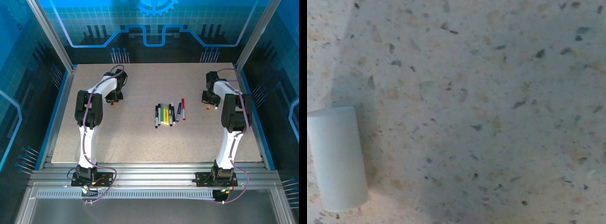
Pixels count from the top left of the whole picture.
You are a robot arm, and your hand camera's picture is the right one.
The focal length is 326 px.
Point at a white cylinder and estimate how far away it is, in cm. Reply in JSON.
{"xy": [337, 157], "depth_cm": 9.8}
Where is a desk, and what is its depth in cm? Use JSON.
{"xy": [557, 66], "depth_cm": 8.4}
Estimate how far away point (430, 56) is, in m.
0.094
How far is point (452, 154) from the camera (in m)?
0.099
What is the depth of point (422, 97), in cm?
9.8
